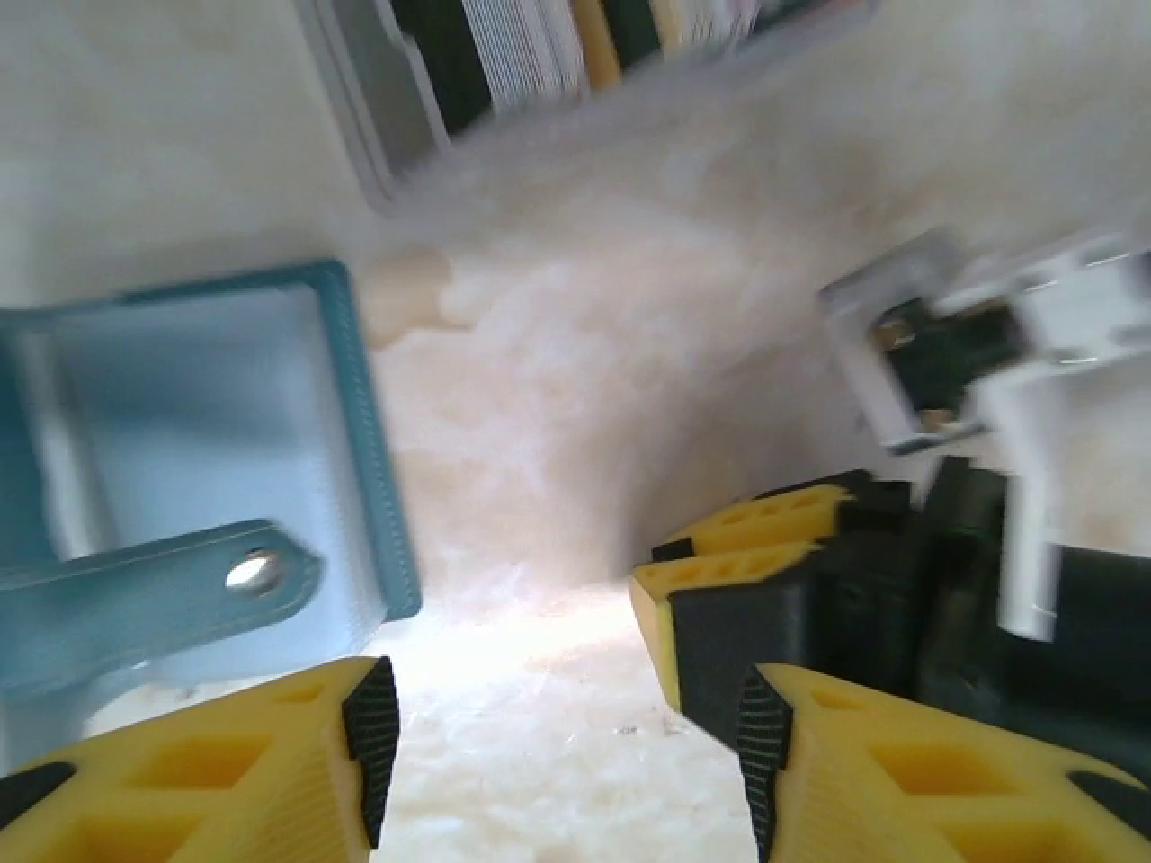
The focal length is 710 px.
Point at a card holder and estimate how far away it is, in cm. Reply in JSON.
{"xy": [198, 486], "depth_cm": 18.3}
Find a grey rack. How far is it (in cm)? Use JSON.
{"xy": [360, 108], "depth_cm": 18.9}
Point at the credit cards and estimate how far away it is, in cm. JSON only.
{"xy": [542, 51], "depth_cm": 14.3}
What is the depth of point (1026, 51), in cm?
23.2
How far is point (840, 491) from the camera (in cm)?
19.8
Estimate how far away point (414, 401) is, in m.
0.205
